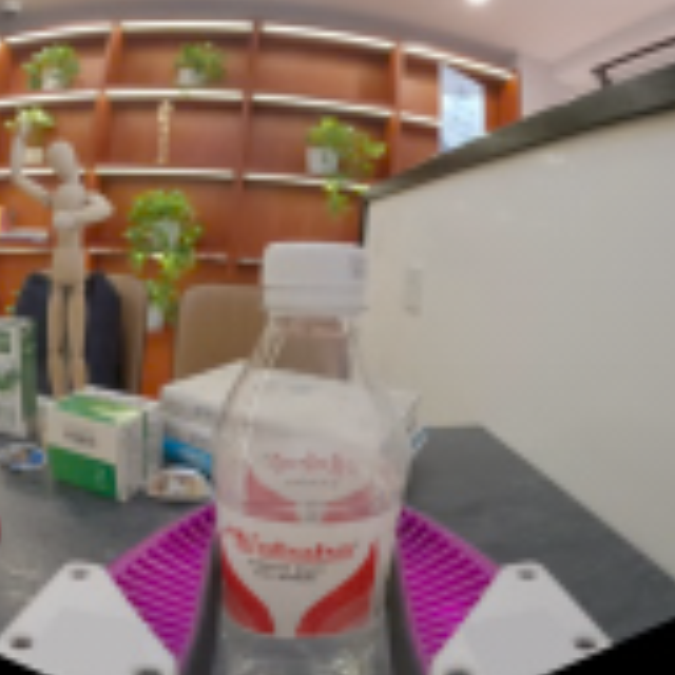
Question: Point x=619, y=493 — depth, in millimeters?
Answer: About 364 millimeters.

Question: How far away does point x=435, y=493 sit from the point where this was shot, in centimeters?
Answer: Roughly 43.7 centimeters.

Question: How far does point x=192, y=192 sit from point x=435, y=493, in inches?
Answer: I get 86.4 inches.

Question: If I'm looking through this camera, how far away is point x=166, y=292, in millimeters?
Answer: Somewhere near 2125 millimeters.

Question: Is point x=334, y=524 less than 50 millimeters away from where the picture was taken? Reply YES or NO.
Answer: NO

